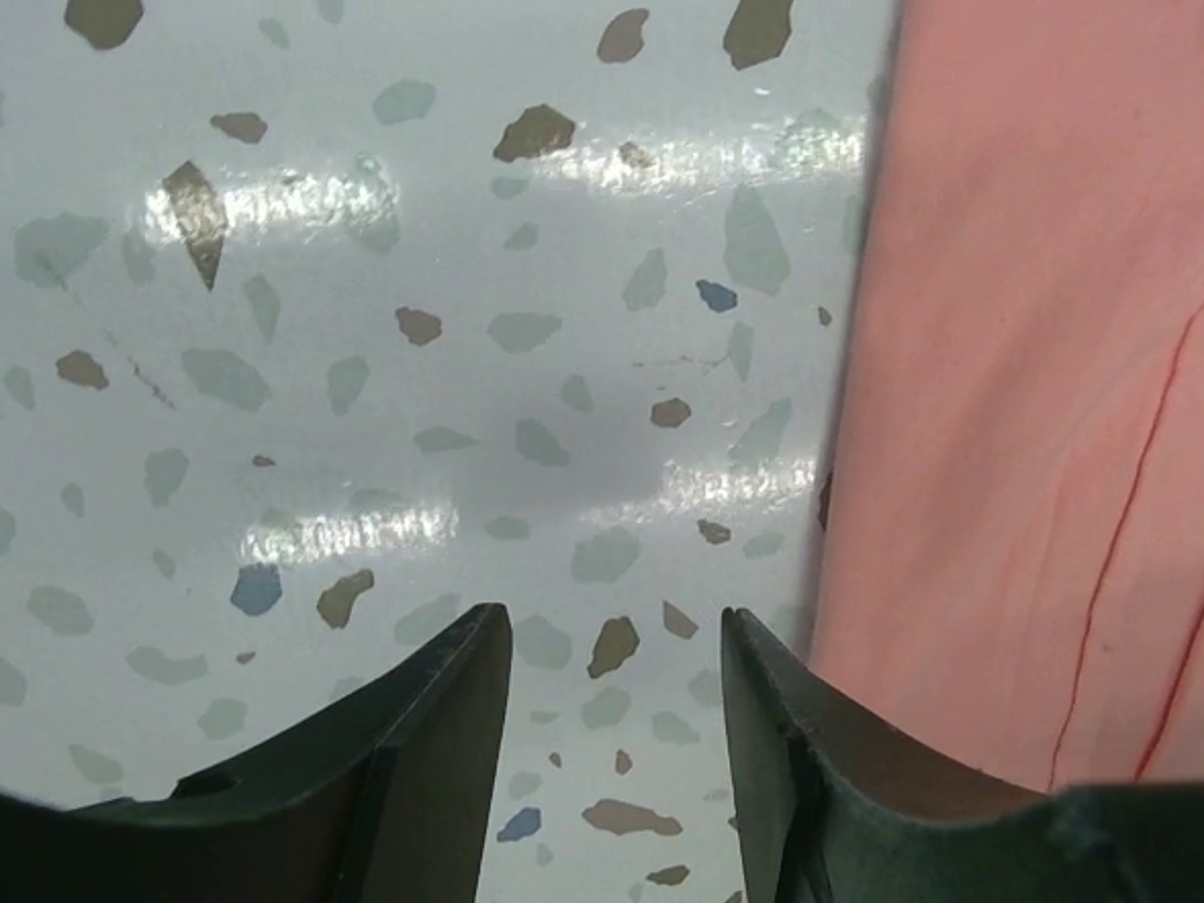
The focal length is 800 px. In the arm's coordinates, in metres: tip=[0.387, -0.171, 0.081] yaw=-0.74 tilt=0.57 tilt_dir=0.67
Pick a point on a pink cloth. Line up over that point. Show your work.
Pink cloth: at (1059, 595)
Going straight down, the gripper lands at: (596, 510)
Error right in the picture ≈ 0.137 m
Error up in the picture ≈ -0.030 m
Picture right, in the arm's axes = (cos(yaw), sin(yaw)) = (cos(-0.74), sin(-0.74)) = (0.738, -0.674)
Picture up, in the arm's axes = (-sin(yaw), cos(yaw)) = (0.674, 0.738)
Move = error right * picture right + error up * picture up = 0.137 * (0.738, -0.674) + (-0.030) * (0.674, 0.738) = (0.081, -0.114) m
Target = tip + move = (0.387, -0.171) + (0.081, -0.114) = (0.468, -0.285) m
Length of the move = sqrt(0.081^2 + (-0.114)^2) = 0.140 m
Already lined up (within 0.02 m)? 0.140 >= 0.02, so no
